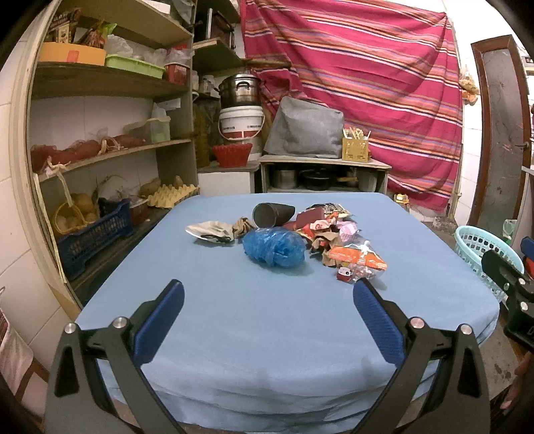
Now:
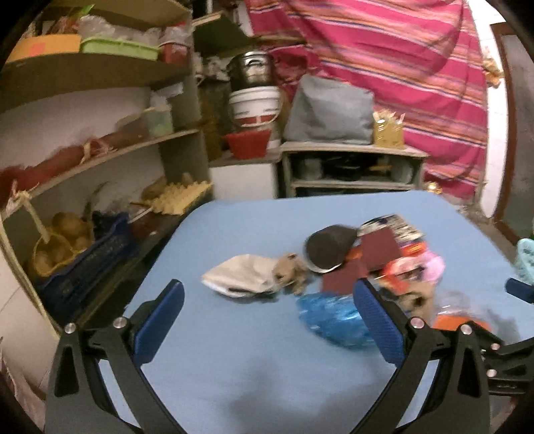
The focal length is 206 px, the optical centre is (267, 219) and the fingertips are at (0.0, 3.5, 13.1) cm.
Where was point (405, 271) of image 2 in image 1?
[321, 228]
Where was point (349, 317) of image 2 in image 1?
[267, 238]
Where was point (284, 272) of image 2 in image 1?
[238, 227]
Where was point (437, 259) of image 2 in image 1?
[351, 225]
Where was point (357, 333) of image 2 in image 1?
[271, 250]
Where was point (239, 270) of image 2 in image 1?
[210, 227]
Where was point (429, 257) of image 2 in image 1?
[345, 224]
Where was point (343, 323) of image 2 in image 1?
[262, 242]
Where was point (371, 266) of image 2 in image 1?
[298, 227]
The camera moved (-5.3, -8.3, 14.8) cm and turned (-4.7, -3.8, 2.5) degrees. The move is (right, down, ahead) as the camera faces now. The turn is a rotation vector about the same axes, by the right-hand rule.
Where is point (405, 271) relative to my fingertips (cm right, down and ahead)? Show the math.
Same point in image 1: (321, 228)
Lens distortion: too large to triangulate
Depth by eye ≈ 20.9 cm
Right of the camera ≈ 17.3 cm
Down from the camera ≈ 6.6 cm
From the fingertips = (right, down, depth) − fingertips = (17.3, 6.6, 20.9) − (0.0, 3.5, 13.1) = (17.3, 3.1, 7.8) cm
Would closing now pinch that exact spot? no
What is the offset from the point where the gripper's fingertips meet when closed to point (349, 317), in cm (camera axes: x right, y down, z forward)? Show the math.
Same point in image 1: (267, 238)
Lens distortion: too large to triangulate
Depth by eye ≈ 15.5 cm
Right of the camera ≈ 7.2 cm
Down from the camera ≈ 8.6 cm
From the fingertips = (right, down, depth) − fingertips = (7.2, 8.6, 15.5) − (0.0, 3.5, 13.1) = (7.2, 5.1, 2.4) cm
Would closing now pinch that exact spot? no
